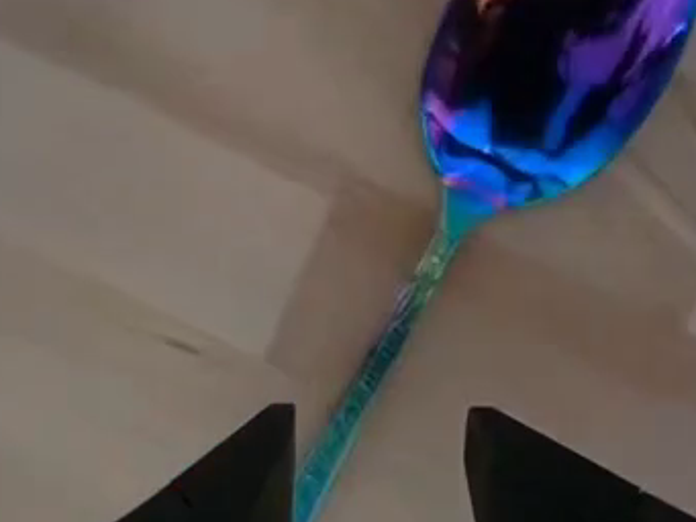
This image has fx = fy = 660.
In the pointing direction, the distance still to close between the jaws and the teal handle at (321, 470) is 3.4 centimetres.
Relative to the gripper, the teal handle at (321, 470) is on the left.
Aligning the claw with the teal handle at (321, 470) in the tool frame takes 1.3 centimetres to the left and 2.7 centimetres down.
